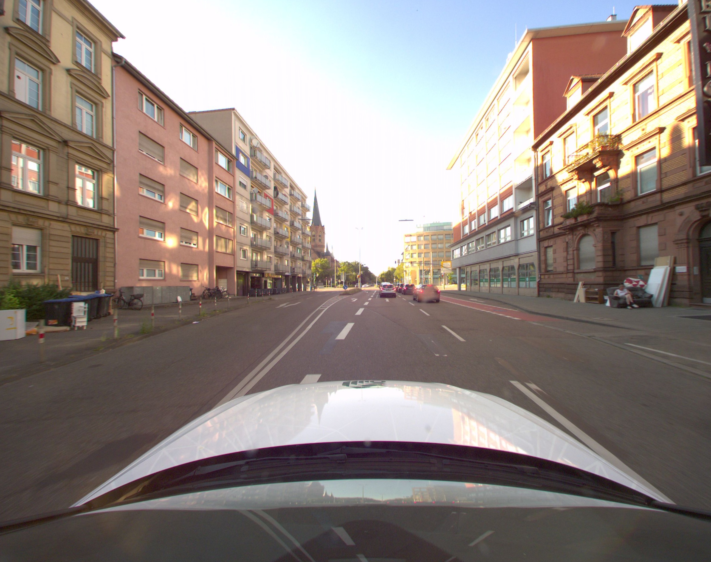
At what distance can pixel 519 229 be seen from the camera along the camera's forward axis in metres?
25.8

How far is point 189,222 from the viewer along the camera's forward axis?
74.8 feet

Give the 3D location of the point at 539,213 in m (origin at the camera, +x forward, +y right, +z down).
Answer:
(22.74, 15.30, -5.57)

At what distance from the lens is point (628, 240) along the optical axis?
14.7 meters

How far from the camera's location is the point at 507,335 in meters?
7.55

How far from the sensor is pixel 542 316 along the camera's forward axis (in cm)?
1177

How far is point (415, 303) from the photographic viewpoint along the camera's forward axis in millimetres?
19314

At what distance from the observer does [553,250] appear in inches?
846

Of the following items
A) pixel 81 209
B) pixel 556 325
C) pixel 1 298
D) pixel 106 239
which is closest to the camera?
pixel 556 325

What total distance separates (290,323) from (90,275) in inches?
532

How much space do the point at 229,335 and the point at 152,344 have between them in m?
1.97

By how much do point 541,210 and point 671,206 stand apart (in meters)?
10.3

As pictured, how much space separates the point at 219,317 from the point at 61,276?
7.88 meters

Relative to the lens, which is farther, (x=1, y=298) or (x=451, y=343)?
(x=1, y=298)

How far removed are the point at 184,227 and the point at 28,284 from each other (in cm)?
1184

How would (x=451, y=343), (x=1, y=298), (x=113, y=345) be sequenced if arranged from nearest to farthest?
(x=451, y=343) → (x=113, y=345) → (x=1, y=298)

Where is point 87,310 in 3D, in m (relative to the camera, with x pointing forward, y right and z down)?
(10.07, -10.32, 1.17)

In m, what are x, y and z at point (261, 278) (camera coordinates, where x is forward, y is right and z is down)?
(36.84, -13.78, -0.08)

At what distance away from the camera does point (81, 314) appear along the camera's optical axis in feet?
33.3

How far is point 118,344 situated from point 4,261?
9.45 metres

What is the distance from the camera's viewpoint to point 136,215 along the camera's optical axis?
1782cm

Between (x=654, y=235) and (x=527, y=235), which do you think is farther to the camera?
(x=527, y=235)

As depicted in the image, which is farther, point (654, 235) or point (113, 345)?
point (654, 235)
